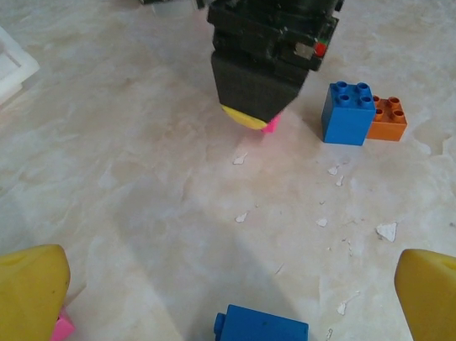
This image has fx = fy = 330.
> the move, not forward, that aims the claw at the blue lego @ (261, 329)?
Right 1.4 cm and down 7.0 cm.
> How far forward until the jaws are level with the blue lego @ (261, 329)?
2.9 cm.
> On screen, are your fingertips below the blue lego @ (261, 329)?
No.
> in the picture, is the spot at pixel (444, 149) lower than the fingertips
No.
